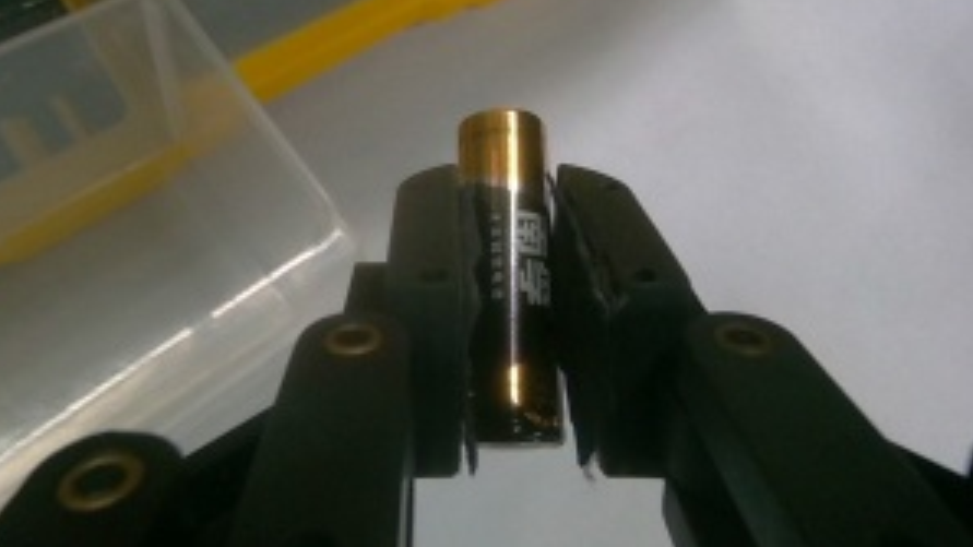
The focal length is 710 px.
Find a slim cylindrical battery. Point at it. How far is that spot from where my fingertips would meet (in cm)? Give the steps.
Where the fingertips would meet: at (499, 231), depth ≈ 11.4 cm
Slim cylindrical battery: at (512, 381), depth ≈ 8.5 cm
Ahead = object depth − fingertip depth = 8.5 − 11.4 = -2.9 cm
Right of the fingertips ≈ -0.1 cm
Down from the fingertips ≈ 1.6 cm
Distance = √(ahead² + right² + down²) = √((-2.9)² + (-0.1)² + 1.6²) = 3.3 cm
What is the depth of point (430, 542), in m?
0.210
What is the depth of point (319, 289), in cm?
23.2
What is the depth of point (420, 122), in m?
0.267
